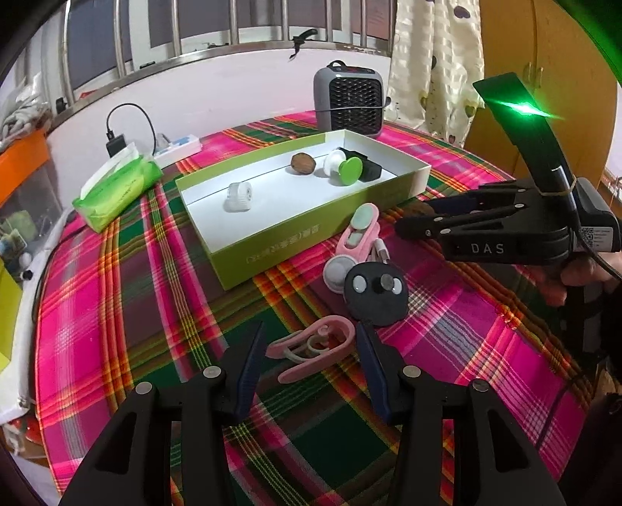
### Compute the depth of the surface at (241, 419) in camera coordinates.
6.3 centimeters.

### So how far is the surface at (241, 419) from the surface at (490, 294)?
18.9 centimeters.

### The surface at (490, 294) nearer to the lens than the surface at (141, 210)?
Yes.

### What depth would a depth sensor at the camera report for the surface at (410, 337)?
13.5 centimeters.

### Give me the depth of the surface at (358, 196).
18.2 centimeters.

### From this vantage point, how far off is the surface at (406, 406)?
6.3 centimeters.

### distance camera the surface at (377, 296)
13.7 centimeters.

